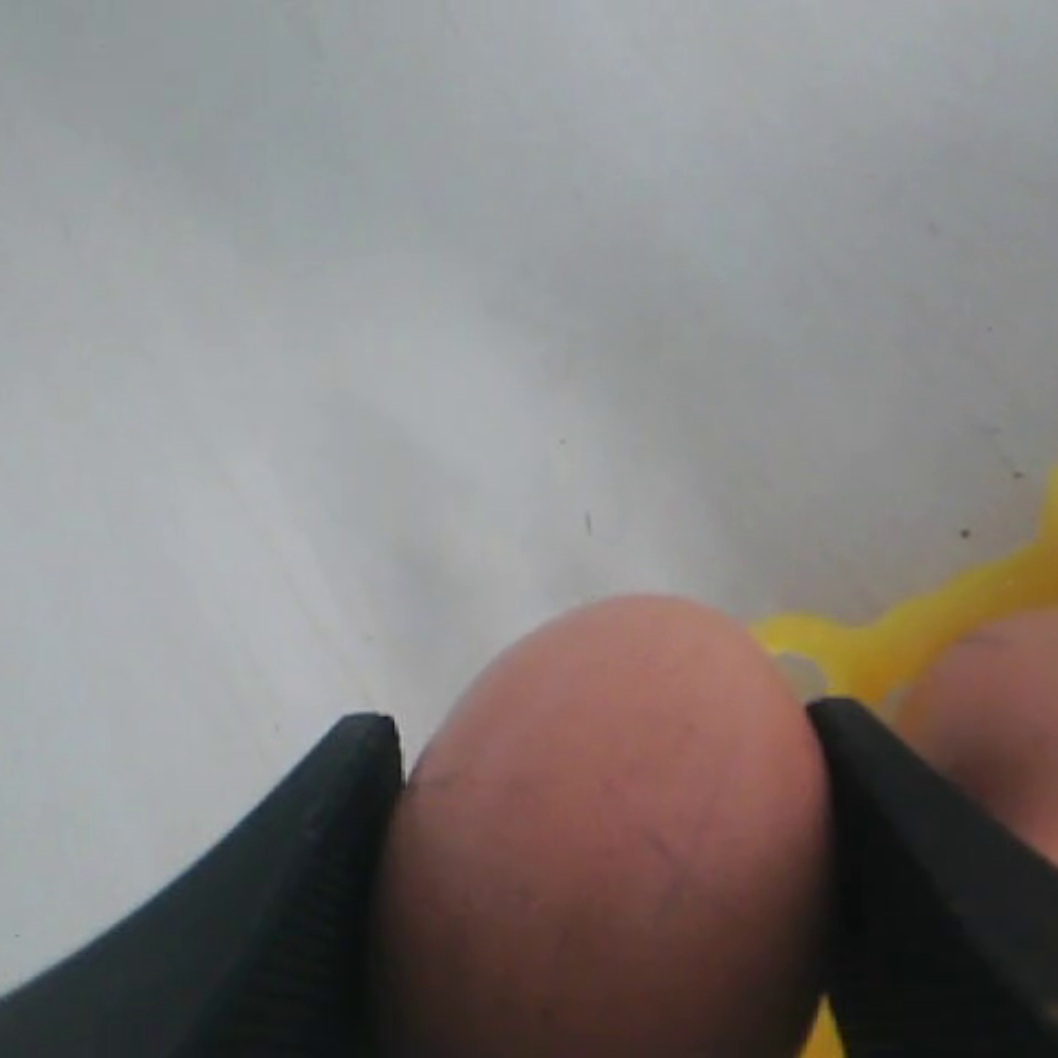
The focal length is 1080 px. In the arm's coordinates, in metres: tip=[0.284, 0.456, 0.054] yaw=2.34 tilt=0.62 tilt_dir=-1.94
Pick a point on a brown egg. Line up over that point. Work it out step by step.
Brown egg: at (609, 862)
Where the gripper would land: (598, 788)
Gap right in the picture ~ 0.009 m
Gap up in the picture ~ -0.003 m
Picture right, in the arm's axes = (cos(yaw), sin(yaw)) = (cos(2.34), sin(2.34)) = (-0.696, 0.718)
Picture up, in the arm's axes = (-sin(yaw), cos(yaw)) = (-0.718, -0.696)
Move = gap right * picture right + gap up * picture up = 0.009 * (-0.696, 0.718) + (-0.003) * (-0.718, -0.696) = (-0.004, 0.009) m
Target = tip + move = (0.284, 0.456) + (-0.004, 0.009) = (0.280, 0.465) m
Length of the move = sqrt((-0.004)**2 + 0.009**2) = 0.010 m
Lined up before moving (within 0.02 m)? 0.010 < 0.02, so yes
